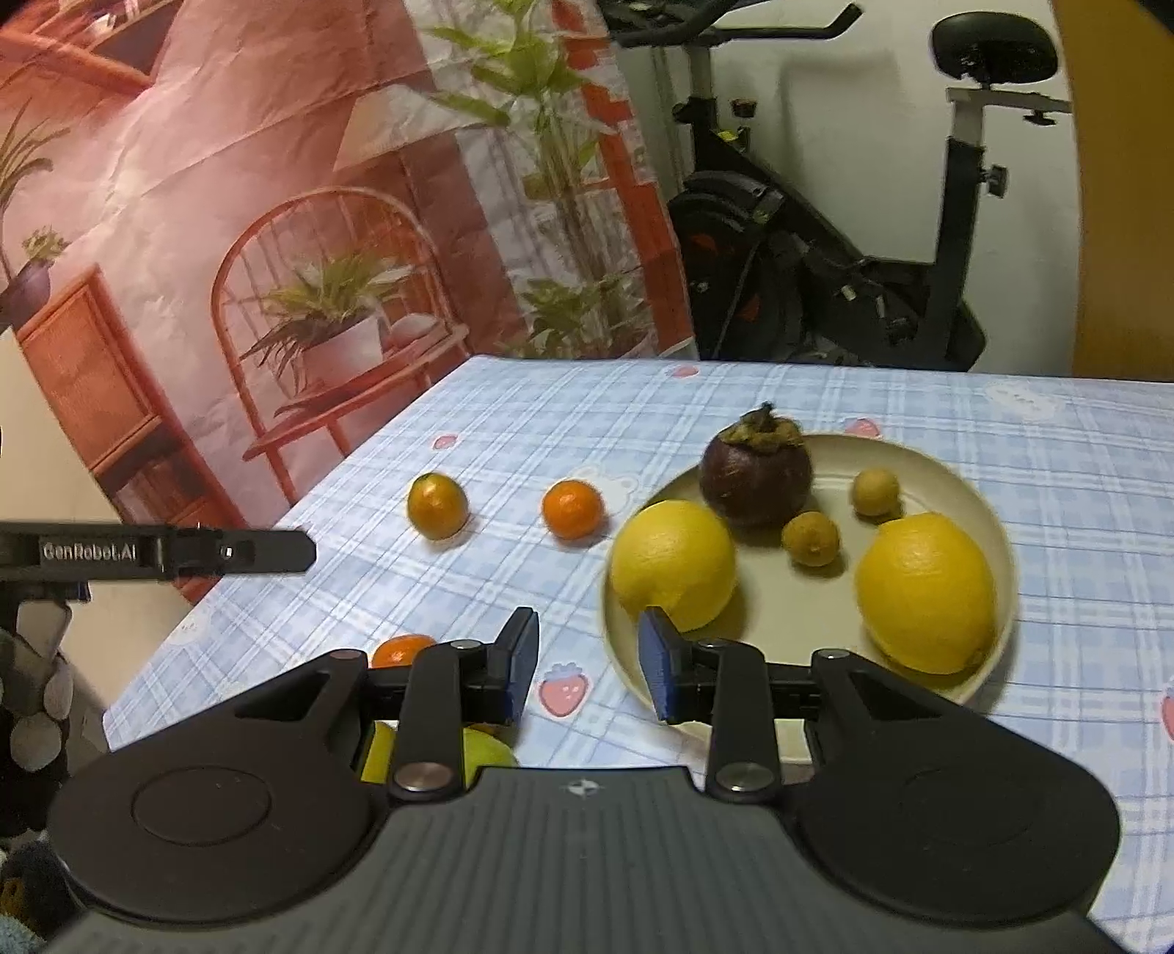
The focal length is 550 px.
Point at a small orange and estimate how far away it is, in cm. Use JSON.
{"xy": [571, 509], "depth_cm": 31.4}
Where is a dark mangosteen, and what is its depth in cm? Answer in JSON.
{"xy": [756, 470], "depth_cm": 25.1}
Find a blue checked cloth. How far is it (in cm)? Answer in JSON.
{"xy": [808, 397], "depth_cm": 37.6}
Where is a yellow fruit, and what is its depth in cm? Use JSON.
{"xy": [485, 749], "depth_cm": 18.9}
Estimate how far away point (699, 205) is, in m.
1.08
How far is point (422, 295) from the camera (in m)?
0.88
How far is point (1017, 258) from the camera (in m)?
0.76
